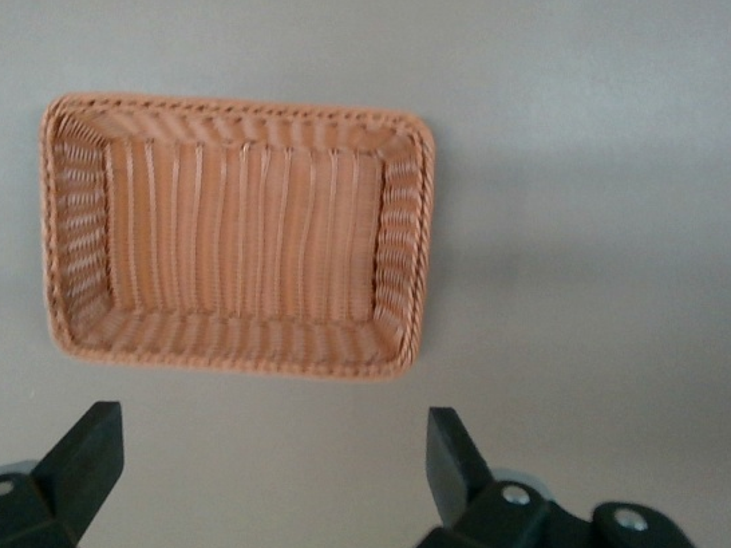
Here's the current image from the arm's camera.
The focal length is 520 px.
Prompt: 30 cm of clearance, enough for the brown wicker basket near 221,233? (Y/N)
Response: Y.

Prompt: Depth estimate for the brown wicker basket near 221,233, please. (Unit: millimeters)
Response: 520 mm.

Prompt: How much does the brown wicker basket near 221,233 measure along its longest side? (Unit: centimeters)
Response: 34.3 cm.

